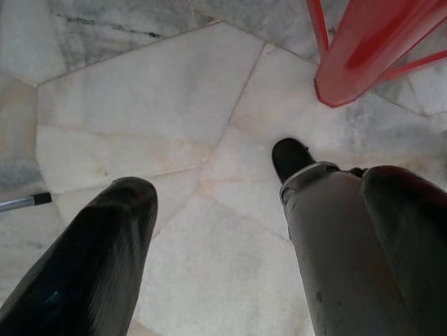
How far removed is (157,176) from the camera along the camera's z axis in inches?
26.58

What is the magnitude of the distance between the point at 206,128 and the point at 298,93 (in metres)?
0.184

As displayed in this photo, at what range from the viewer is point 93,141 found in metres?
0.695

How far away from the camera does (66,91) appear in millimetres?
696

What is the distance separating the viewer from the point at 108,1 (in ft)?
2.149

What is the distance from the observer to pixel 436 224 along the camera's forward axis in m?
0.068

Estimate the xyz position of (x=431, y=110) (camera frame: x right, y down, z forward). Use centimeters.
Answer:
(37.5, -10.4, 57.5)

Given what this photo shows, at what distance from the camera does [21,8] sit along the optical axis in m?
0.697

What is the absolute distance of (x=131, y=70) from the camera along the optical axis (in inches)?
26.04

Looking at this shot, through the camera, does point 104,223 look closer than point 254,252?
Yes

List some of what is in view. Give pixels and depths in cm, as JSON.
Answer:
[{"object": "marble floor", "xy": [140, 121], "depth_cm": 66.9}]

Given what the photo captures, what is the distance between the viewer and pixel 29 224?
2.479 feet

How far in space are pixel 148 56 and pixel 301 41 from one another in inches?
11.52

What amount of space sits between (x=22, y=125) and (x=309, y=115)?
1.969 feet

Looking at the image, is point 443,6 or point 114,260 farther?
point 443,6

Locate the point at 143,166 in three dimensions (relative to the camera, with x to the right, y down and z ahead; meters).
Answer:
(-0.160, -0.002, 0.679)

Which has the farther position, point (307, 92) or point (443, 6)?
point (307, 92)

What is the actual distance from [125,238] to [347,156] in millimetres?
588
